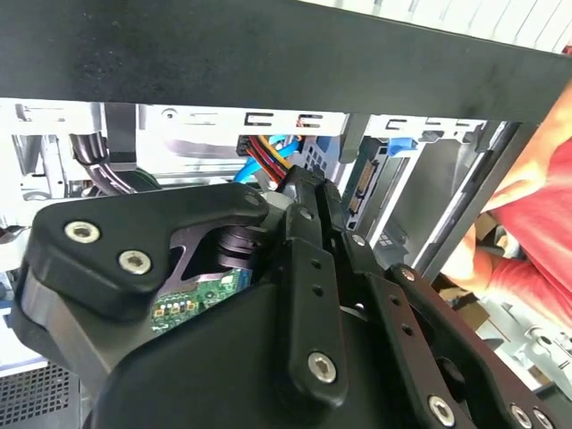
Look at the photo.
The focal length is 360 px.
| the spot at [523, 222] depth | 74.2 cm |
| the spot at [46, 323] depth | 7.2 cm |
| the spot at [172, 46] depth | 10.5 cm |
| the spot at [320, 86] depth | 13.4 cm |
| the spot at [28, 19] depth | 8.7 cm |
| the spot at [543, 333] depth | 210.9 cm |
